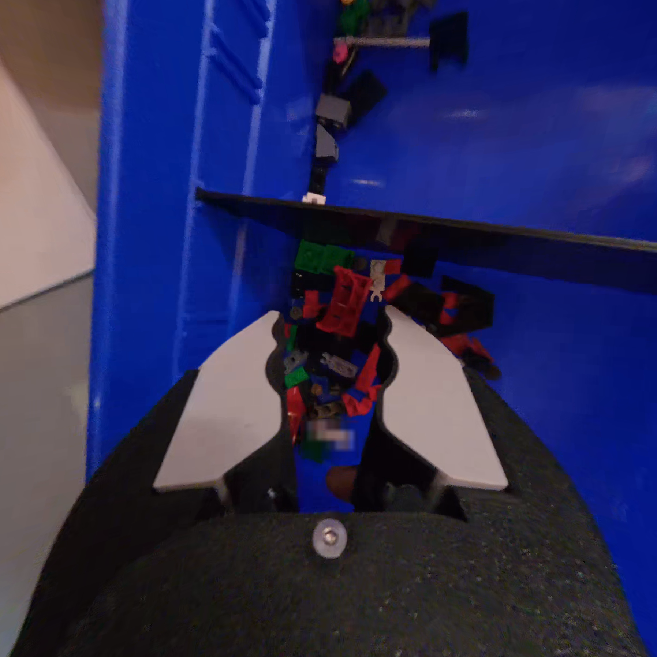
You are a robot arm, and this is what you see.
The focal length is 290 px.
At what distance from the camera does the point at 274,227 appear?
That's 13.8 cm.
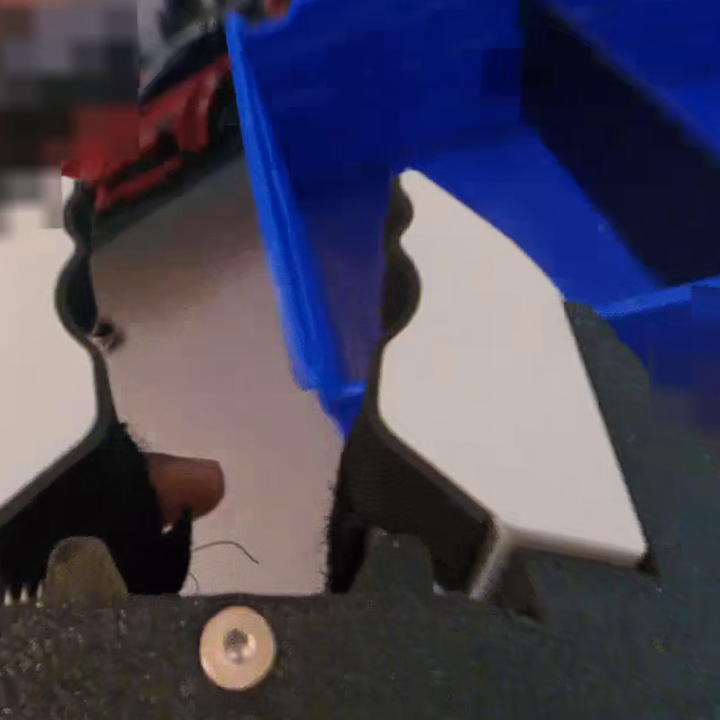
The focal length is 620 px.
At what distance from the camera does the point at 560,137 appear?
That's 31.0 cm.
